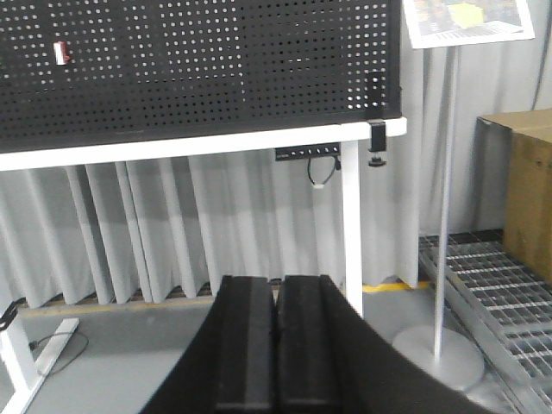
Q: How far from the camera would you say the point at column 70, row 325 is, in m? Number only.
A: 1.668
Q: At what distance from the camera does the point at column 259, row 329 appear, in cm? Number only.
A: 9.1
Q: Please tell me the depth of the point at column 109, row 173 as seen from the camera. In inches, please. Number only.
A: 62.2
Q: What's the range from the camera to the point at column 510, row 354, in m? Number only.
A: 1.180
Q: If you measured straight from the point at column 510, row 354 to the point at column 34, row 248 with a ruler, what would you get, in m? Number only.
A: 1.731
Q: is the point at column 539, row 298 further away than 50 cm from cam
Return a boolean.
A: true
